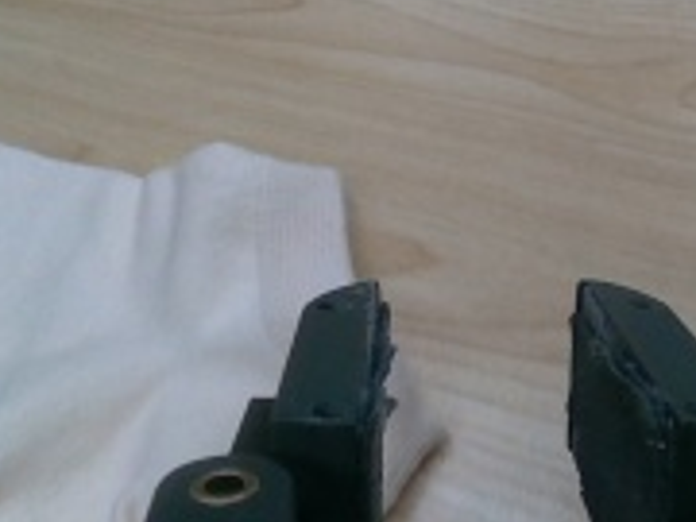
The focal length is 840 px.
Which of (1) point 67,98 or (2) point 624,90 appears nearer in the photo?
(2) point 624,90

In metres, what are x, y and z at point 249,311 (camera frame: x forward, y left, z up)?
(0.165, 0.019, -0.010)

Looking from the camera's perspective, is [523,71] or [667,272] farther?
[523,71]

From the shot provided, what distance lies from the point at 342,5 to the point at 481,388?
0.12 m

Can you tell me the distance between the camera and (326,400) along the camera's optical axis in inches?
3.07

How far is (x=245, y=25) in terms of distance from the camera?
22.1cm

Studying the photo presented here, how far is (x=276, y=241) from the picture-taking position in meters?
0.17

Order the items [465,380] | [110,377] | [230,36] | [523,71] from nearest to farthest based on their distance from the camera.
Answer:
[465,380] → [110,377] → [523,71] → [230,36]

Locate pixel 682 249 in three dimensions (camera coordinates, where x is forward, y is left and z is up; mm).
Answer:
(149, -61, 2)

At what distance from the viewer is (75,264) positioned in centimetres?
17.9

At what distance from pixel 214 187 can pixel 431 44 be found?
6.3cm

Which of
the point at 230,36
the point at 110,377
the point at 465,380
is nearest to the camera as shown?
the point at 465,380

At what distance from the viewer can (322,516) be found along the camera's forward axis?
7.6 centimetres

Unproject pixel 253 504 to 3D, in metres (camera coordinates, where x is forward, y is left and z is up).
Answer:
(0.069, 0.008, -0.020)

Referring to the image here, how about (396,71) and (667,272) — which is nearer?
(667,272)

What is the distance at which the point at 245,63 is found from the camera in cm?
21.2

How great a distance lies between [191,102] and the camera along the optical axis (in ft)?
0.68

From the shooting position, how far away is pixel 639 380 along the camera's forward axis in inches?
3.06

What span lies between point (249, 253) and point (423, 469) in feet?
0.20

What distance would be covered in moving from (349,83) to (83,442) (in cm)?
9.8

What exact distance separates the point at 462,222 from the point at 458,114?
0.098 feet

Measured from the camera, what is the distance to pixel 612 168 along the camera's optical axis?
0.538 feet

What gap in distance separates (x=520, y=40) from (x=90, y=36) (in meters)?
0.12
